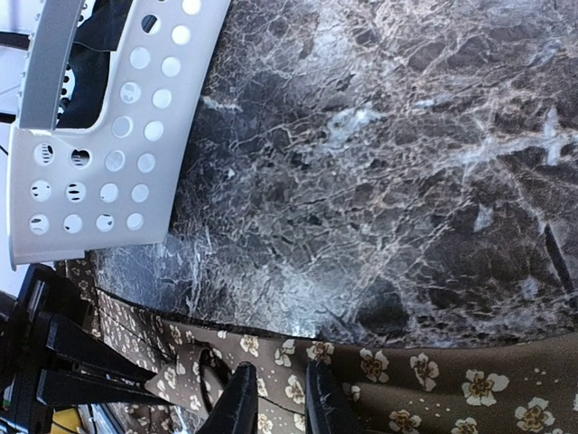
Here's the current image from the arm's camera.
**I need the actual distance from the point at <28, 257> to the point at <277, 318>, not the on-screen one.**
I'd say 0.109 m.

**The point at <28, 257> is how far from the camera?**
Roughly 0.101 m from the viewpoint.

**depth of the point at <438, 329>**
The point at <438, 329> sits about 0.070 m away.

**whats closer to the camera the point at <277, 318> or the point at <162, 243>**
Closer: the point at <277, 318>

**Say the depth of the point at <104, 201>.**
0.121 m or so.

